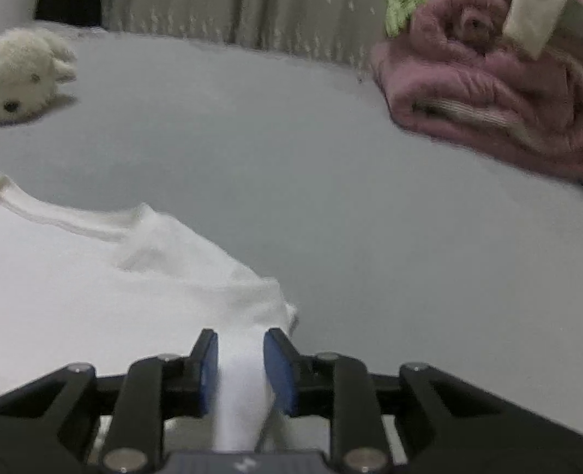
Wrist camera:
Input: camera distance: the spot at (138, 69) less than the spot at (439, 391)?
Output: No.
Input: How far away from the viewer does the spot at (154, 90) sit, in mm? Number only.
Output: 597
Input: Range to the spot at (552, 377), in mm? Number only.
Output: 218
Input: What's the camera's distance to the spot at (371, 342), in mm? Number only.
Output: 223
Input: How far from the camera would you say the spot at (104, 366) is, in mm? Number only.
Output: 152
